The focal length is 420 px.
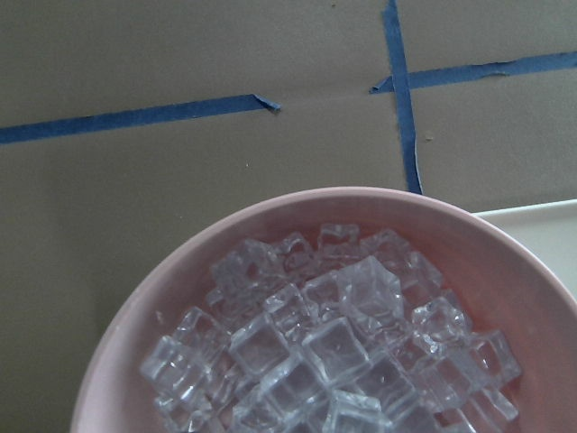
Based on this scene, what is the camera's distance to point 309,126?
0.256 m

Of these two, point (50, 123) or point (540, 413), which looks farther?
point (50, 123)

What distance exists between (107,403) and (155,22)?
214mm

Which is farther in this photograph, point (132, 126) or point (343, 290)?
point (132, 126)

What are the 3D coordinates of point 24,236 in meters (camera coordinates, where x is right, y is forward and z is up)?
(-0.159, 0.249, -0.013)

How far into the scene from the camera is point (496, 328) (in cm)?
20.0

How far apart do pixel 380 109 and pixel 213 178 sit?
11.1 centimetres

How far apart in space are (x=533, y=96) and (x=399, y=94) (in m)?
0.084

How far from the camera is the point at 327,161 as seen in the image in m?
0.255

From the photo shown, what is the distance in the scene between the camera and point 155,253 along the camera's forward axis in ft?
0.824

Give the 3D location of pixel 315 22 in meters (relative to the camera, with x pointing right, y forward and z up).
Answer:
(0.016, 0.258, 0.119)

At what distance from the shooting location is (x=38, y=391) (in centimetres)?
24.7

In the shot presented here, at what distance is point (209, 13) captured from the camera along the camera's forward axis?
0.256m

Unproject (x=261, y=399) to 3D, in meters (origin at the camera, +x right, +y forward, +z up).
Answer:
(-0.012, 0.187, -0.083)

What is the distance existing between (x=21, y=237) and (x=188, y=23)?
0.164m

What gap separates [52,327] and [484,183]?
27.6 centimetres

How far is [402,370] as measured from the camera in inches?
7.50

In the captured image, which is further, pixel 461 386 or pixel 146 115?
pixel 146 115

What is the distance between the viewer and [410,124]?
257 mm

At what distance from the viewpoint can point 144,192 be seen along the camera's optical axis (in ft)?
0.827

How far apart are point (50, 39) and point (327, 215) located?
0.677 feet
